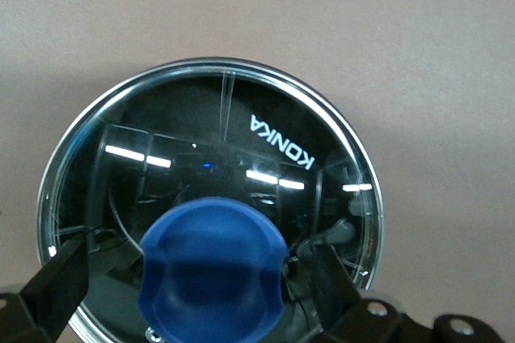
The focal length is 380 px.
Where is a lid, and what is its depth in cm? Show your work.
Pixel: (233, 131)
Endpoints: (37, 205), (381, 205)
Span in pixels = 381 - 37 = 344 px
True span ~ 16.5 cm
Depth = focal length * true span / span in pixels = 380 * 16.5 / 344 = 18.2 cm
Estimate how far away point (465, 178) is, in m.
0.28
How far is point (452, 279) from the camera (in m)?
0.28
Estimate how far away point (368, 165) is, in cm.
17.9
